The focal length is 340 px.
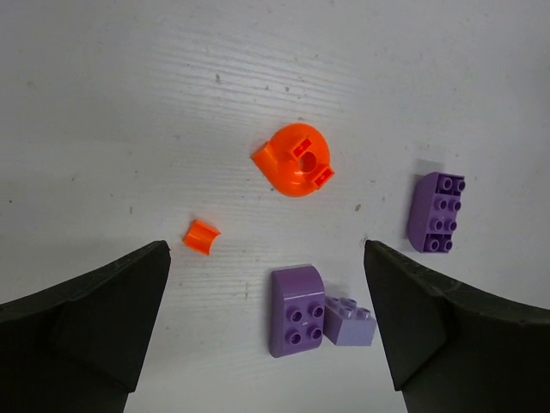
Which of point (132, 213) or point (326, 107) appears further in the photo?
point (326, 107)

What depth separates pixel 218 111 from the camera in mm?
193

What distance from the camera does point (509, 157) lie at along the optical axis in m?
0.31

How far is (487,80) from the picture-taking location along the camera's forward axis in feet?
0.92

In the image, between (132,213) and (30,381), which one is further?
(132,213)

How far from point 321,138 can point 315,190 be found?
35 mm

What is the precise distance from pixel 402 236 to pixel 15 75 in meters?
0.26

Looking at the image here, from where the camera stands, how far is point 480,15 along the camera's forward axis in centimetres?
26.3

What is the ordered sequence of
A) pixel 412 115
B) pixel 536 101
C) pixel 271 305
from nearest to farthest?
1. pixel 271 305
2. pixel 412 115
3. pixel 536 101

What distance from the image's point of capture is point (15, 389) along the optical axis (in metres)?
0.07

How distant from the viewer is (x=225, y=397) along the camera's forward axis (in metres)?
0.23

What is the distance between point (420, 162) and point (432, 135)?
23 mm

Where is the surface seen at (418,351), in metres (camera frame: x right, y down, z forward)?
(0.040, 0.039, 0.094)

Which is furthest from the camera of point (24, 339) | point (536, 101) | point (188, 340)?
point (536, 101)

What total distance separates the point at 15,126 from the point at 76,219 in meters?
0.05

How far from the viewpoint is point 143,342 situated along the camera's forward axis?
0.405 ft

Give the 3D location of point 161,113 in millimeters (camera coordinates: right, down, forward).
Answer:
(-63, -53, 180)

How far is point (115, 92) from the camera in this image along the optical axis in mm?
169

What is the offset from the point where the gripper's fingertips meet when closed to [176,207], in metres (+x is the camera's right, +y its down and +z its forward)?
(-0.052, -0.018, 0.044)

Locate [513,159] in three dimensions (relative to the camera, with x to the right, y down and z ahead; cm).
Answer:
(22.2, -4.9, 31.3)

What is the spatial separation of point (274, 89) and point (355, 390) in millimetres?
248

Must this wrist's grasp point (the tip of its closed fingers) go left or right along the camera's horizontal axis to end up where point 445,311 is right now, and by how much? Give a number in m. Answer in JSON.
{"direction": "right", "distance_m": 0.045}

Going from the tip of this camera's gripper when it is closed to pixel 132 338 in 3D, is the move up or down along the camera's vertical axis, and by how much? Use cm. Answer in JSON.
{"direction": "down", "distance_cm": 2.8}

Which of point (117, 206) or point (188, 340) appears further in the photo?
point (188, 340)

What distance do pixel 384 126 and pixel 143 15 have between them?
168mm

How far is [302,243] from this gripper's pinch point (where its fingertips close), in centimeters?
8.7

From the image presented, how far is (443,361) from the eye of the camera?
0.261ft
